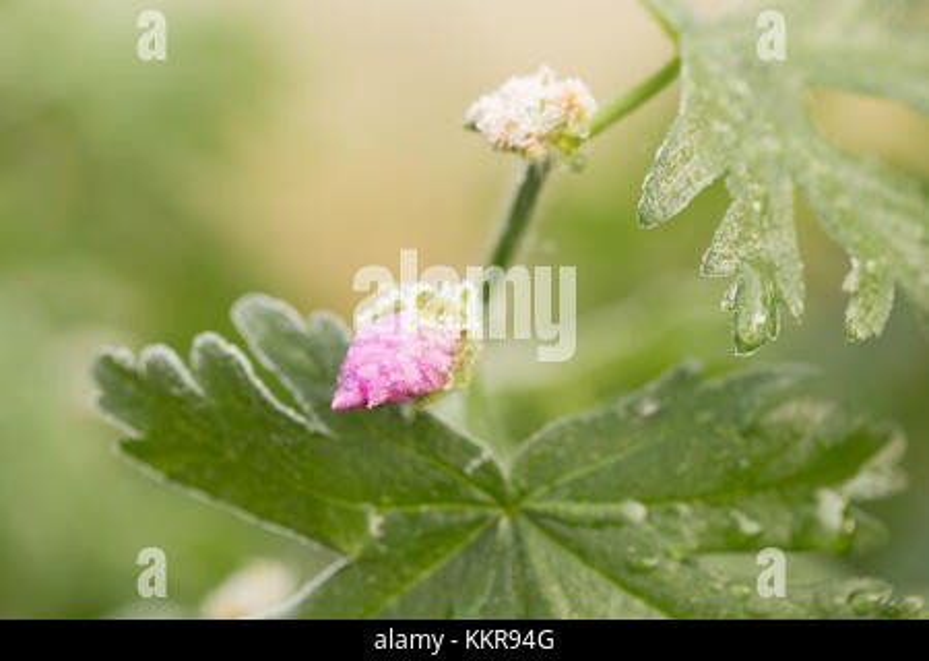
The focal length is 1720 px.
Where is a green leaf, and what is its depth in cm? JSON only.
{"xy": [523, 513], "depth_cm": 10.7}
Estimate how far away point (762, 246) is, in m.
0.10
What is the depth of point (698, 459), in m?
0.11
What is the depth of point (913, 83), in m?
0.12
